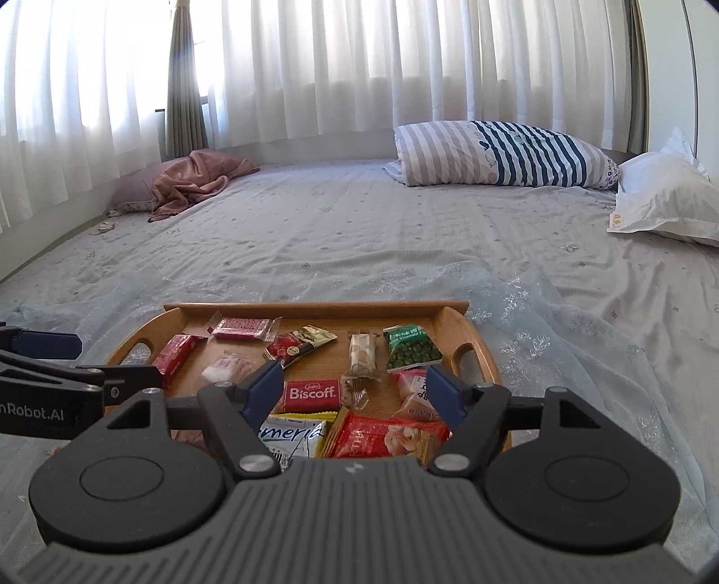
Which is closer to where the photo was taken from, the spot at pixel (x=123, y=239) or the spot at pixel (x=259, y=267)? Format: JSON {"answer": "spot at pixel (x=259, y=267)"}
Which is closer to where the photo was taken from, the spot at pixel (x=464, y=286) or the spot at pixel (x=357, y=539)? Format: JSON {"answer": "spot at pixel (x=357, y=539)"}
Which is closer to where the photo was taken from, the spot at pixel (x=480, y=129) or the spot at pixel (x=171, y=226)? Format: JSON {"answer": "spot at pixel (x=171, y=226)"}
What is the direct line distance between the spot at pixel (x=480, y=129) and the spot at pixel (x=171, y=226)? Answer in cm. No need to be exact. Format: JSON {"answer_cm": 111}
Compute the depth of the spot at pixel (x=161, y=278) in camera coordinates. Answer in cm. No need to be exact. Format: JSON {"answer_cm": 50}
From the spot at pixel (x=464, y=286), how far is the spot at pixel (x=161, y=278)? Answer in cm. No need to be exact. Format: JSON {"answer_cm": 48}
